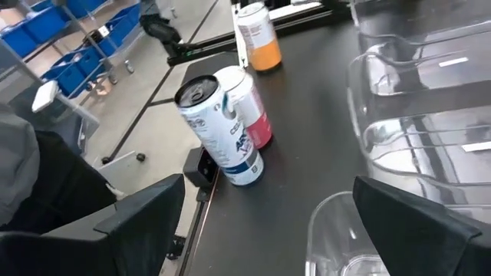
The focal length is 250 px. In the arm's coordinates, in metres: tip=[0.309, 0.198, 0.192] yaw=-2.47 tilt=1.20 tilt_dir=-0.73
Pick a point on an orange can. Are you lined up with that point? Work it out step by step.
Orange can: pixel (257, 34)
Spot straight below the gripper: (318, 259)
Offset right in the image ~ -0.029 m
Offset up in the image ~ 0.422 m
Image right, in the arm's axes = (cos(yaw), sin(yaw)) = (cos(-2.47), sin(-2.47)) = (-0.783, -0.622)
Image up, in the arm's axes = (-sin(yaw), cos(yaw)) = (0.622, -0.783)
Move = offset right * image right + offset up * image up = -0.029 * (-0.783, -0.622) + 0.422 * (0.622, -0.783) = (0.285, -0.312) m
Goal = tip + move = (0.309, 0.198) + (0.285, -0.312) = (0.594, -0.114) m
Length of the move = sqrt(0.285**2 + (-0.312)**2) = 0.423 m
Lined up (within 0.02 m)? 0.423 >= 0.02, so no
